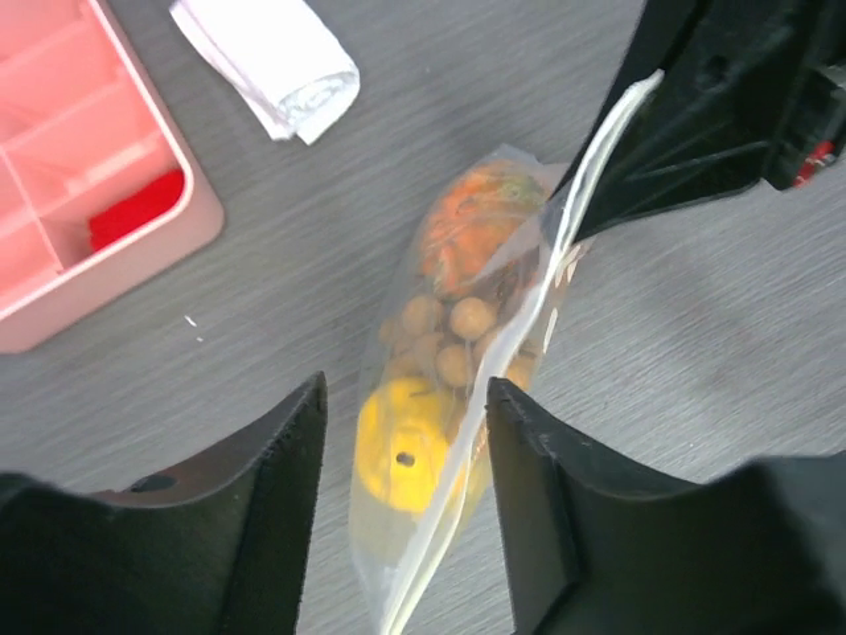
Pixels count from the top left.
Prompt: What sign is the pink divided tray at (79, 285)'s horizontal offset from centre if leftward counts as positive, negative or positive?
Response: positive

Prompt: The pink divided tray at (79, 285) would end up on which side, right or left, if the picture were turned through 360°?
Response: left

